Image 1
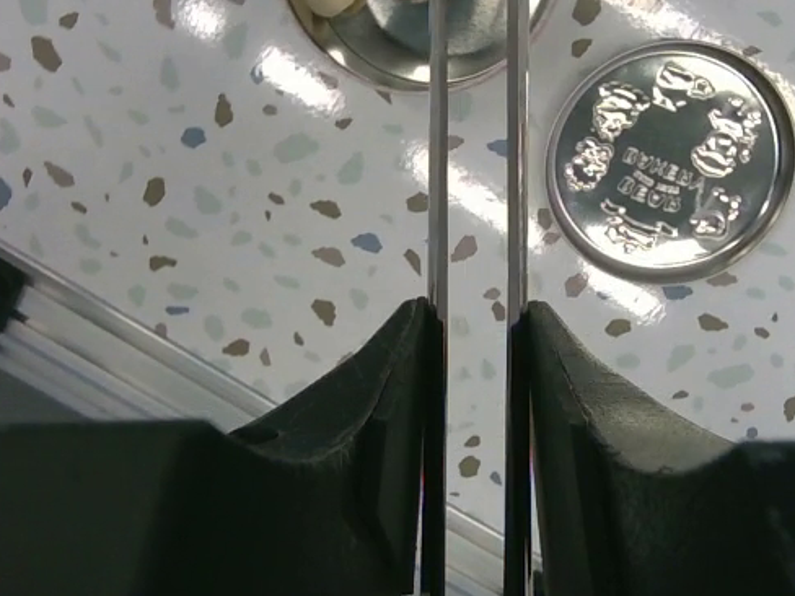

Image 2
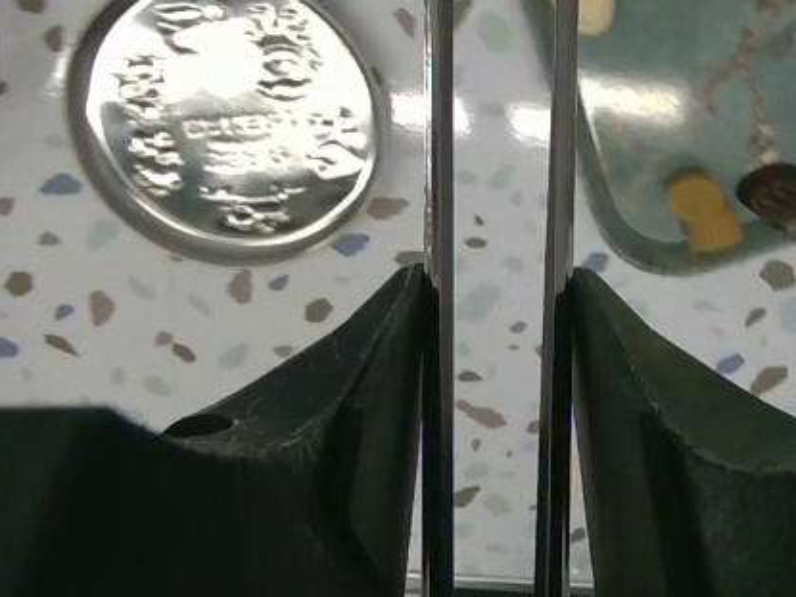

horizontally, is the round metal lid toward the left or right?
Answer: Left
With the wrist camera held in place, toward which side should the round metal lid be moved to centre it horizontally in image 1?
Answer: Left
